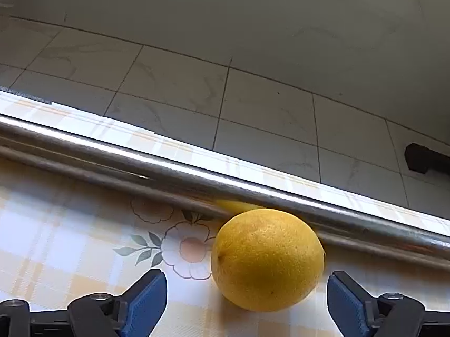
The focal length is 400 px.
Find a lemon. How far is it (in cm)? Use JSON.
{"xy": [267, 258], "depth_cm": 18.6}
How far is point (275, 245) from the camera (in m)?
0.19
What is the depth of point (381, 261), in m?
0.27
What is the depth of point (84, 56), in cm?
109.4
